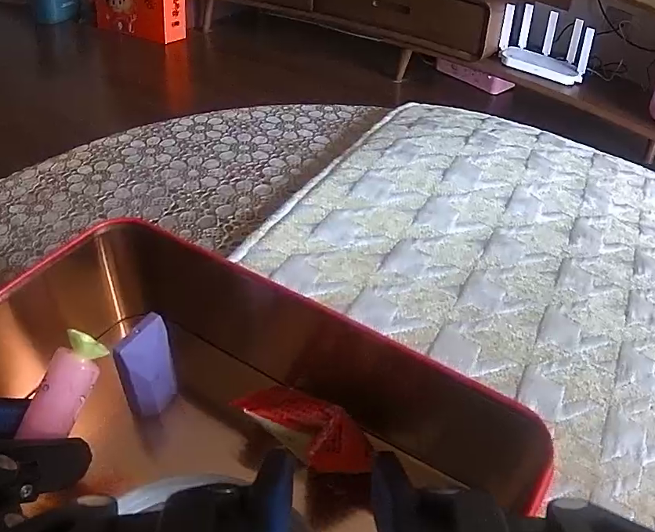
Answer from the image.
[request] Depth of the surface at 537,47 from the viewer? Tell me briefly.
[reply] From where the picture was taken, the surface at 537,47 is about 155.7 centimetres away.
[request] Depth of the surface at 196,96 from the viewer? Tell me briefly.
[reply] From where the picture was taken, the surface at 196,96 is about 164.4 centimetres away.
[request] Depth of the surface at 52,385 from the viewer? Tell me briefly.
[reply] From where the picture was taken, the surface at 52,385 is about 16.8 centimetres away.
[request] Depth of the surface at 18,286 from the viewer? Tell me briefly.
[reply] From where the picture was taken, the surface at 18,286 is about 19.0 centimetres away.
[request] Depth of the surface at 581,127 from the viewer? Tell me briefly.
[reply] From where the picture was taken, the surface at 581,127 is about 156.9 centimetres away.
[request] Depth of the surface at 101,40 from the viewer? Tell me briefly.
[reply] From where the picture was taken, the surface at 101,40 is about 210.5 centimetres away.
